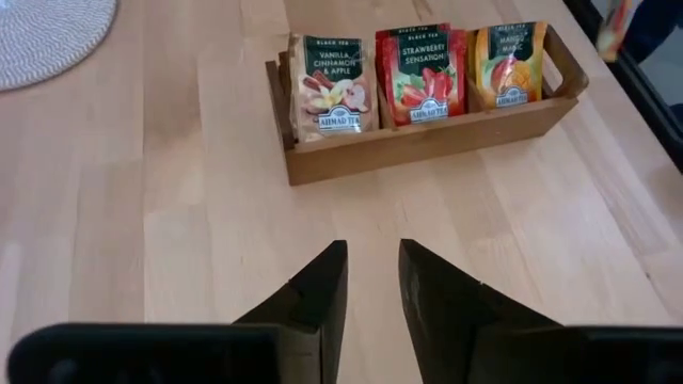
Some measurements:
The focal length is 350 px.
Query: From the camera, how far is the orange pack @ <507, 65>? Use a full sentence.
Result: The orange pack @ <507, 65> lies at roughly 0.278 meters from the camera.
Query: What distance is point <360, 288> from the camera at? Tell me briefly.
Result: From the lens, point <360, 288> is about 0.252 meters away.
Query: What is the distance between the camera and point <386, 195>? Tell me briefly.
Result: The z-distance from the camera to point <386, 195> is 0.284 meters.
Query: Estimate the distance between the camera and point <192, 189>. Tell me briefly.
Result: In camera coordinates, point <192, 189> has a depth of 0.274 meters.
Query: Range to point <311, 257>? Tell me briefly.
Result: The distance between the lens and point <311, 257> is 0.259 meters.
Query: Can you measure the orange pack @ <507, 65> to point <311, 257>? Use a full sentence.
Result: The actual distance between the orange pack @ <507, 65> and point <311, 257> is close to 0.219 meters.
